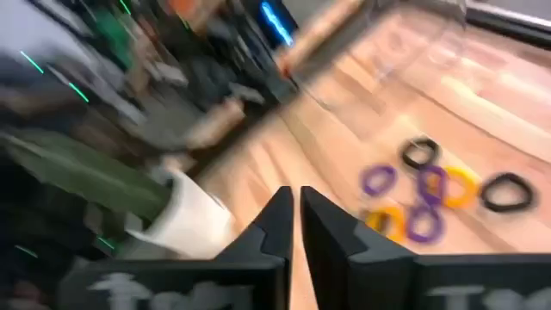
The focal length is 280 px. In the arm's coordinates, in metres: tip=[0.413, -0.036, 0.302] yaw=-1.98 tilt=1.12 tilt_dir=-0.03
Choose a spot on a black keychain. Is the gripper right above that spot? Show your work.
Black keychain: pixel (508, 176)
Spot straight below the gripper: (449, 303)
Offset right in the picture ≈ 0.105 m
Offset up in the picture ≈ 0.126 m
Picture right, in the arm's axes = (cos(yaw), sin(yaw)) = (cos(-1.98), sin(-1.98)) = (-0.398, -0.917)
Picture up, in the arm's axes = (-sin(yaw), cos(yaw)) = (0.917, -0.398)
Move = offset right × picture right + offset up × picture up = 0.105 × (-0.398, -0.917) + 0.126 × (0.917, -0.398) = (0.074, -0.146) m
New position = tip + move = (0.413, -0.036) + (0.074, -0.146) = (0.487, -0.182) m
Length of the move = √(0.074² + (-0.146)²) = 0.164 m
Lined up (within 0.02 m)? 0.164 ≥ 0.02, so no
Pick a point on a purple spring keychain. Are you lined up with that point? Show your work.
Purple spring keychain: pixel (380, 169)
Spot straight below the gripper: (449, 303)
Offset right in the picture ≈ -0.037 m
Offset up in the picture ≈ 0.192 m
Picture right, in the arm's axes = (cos(yaw), sin(yaw)) = (cos(-1.98), sin(-1.98)) = (-0.398, -0.917)
Picture up, in the arm's axes = (-sin(yaw), cos(yaw)) = (0.917, -0.398)
Move = offset right × picture right + offset up × picture up = -0.037 × (-0.398, -0.917) + 0.192 × (0.917, -0.398) = (0.191, -0.042) m
New position = tip + move = (0.413, -0.036) + (0.191, -0.042) = (0.604, -0.078) m
Length of the move = √(0.191² + (-0.042)²) = 0.196 m
Lined up (within 0.02 m)? 0.196 ≥ 0.02, so no
